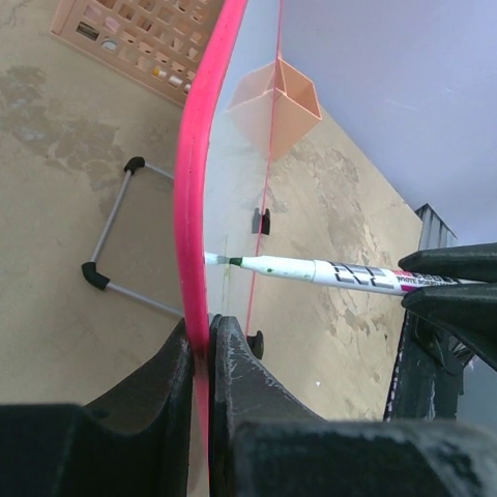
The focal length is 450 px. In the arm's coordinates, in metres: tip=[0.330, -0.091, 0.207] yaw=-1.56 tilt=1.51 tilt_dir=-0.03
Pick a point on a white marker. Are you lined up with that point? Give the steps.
White marker: pixel (352, 276)
Going straight down, the gripper lands at: (40, 452)
Error right in the image ≈ 0.055 m
Error up in the image ≈ 0.032 m
Image right, in the arm's axes = (cos(yaw), sin(yaw)) = (cos(-1.56), sin(-1.56)) = (0.011, -1.000)
Image up, in the arm's axes = (-sin(yaw), cos(yaw)) = (1.000, 0.011)
Move = error right × image right + error up × image up = 0.055 × (0.011, -1.000) + 0.032 × (1.000, 0.011) = (0.033, -0.055) m
Goal = tip + move = (0.330, -0.091) + (0.033, -0.055) = (0.363, -0.146) m
Distance to move = √(0.033² + (-0.055)²) = 0.064 m
Lined up (within 0.02 m)? 0.064 ≥ 0.02, so no
